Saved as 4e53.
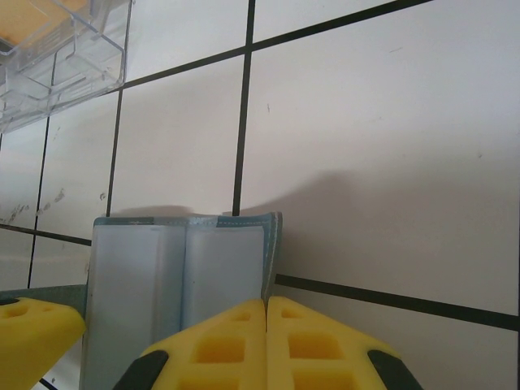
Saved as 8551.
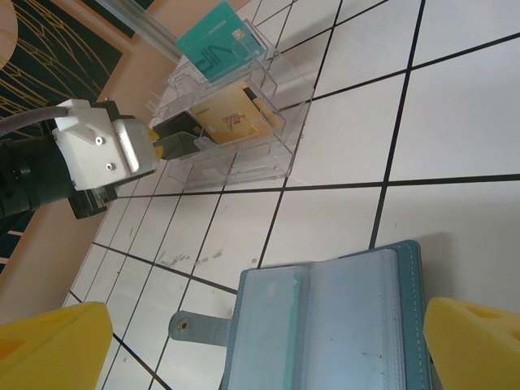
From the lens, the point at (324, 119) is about 30 centimeters away.
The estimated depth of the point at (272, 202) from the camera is 30 centimeters.
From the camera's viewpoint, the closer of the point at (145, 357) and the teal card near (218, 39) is the teal card near (218, 39).
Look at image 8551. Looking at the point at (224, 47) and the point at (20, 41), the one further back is the point at (20, 41).
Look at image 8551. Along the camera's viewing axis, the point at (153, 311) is 37 centimeters out.
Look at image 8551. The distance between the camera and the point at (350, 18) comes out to 34 centimeters.
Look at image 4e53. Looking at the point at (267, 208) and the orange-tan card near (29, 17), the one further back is the orange-tan card near (29, 17).
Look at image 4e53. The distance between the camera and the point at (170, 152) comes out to 17 centimeters.
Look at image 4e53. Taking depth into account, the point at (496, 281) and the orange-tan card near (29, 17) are 27 centimeters apart.
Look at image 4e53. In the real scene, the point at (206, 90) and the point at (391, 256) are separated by 11 centimeters, point to point.
